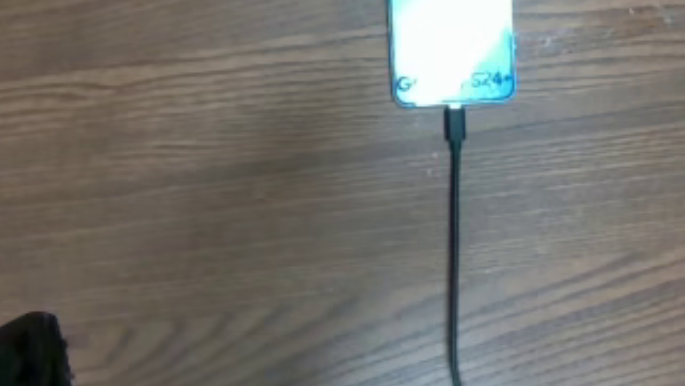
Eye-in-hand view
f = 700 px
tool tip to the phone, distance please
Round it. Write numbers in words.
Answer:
thirty-four centimetres
